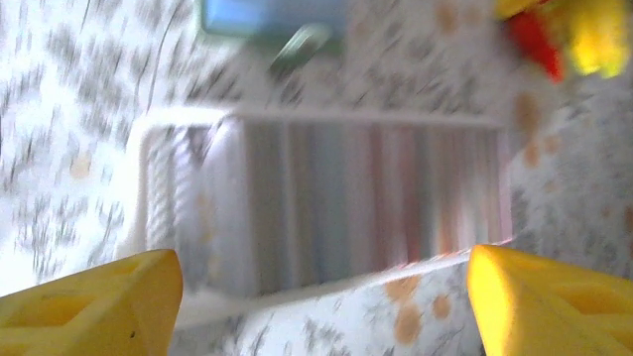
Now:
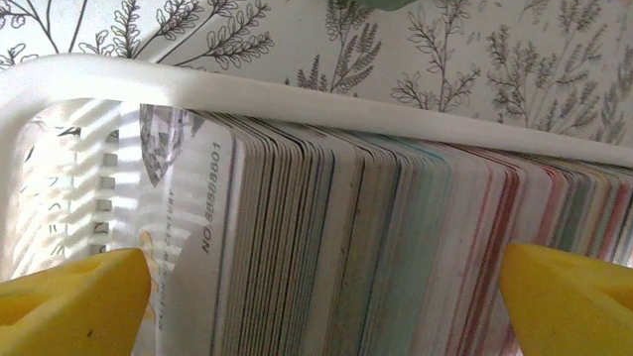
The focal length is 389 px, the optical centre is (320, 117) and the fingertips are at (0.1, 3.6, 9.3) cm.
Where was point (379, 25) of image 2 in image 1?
[301, 76]
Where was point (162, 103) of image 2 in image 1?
[202, 119]
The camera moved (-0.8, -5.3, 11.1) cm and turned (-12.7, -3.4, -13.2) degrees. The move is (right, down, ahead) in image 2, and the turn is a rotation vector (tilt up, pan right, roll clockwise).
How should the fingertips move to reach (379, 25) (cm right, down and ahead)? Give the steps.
Match in image 1: (301, 76)
Lens distortion: small
Without the rotation = (301, 76) rotated by (12.7, 3.4, 13.2) degrees = (344, -15)
Disparity in y = -15 − 25 = -40 px
Pixels from centre = -15 − 117 = -132 px
Depth = (focal length × move down − pixels from centre × move ahead) / disparity = (389 × (-5.3) − (-132) × 11.1) / (-40) = (-2061.7 − (-1465.2)) / (-40) = -596.5 / (-40) = 14.9 cm
Right of the camera = (x − centre x) × depth / focal length = (379 − 320) × 14.9 / 389 = 2.3 cm
Down from the camera = (y − centre y) × depth / focal length = (25 − 117) × 14.9 / 389 = -3.5 cm
Offset = (right, down, depth) − fingertips = (2.3, -3.5, 14.9) − (0.1, 3.6, 9.3) = (2.2, -7.1, 5.6) cm
If I closed now, would that point be between the fingertips? no
